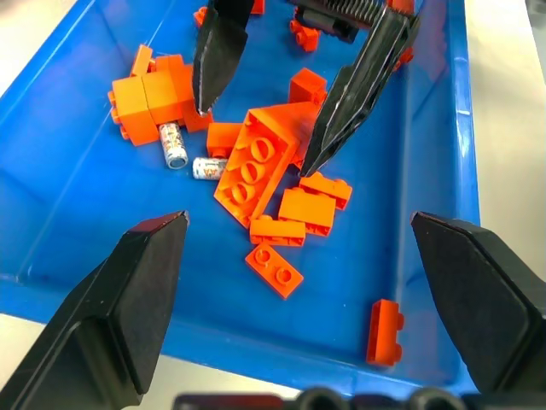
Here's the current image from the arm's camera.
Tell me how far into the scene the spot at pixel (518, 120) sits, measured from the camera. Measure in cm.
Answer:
Depth: 24.6 cm.
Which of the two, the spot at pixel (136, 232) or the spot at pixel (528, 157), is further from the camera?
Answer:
I think the spot at pixel (528, 157).
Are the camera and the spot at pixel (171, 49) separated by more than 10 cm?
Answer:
Yes.
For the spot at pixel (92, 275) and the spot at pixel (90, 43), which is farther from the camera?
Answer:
the spot at pixel (90, 43)
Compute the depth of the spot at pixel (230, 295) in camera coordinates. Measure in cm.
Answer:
I'd say 17.6 cm.
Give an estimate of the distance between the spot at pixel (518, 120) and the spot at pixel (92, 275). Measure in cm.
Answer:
Roughly 29.3 cm in a straight line.
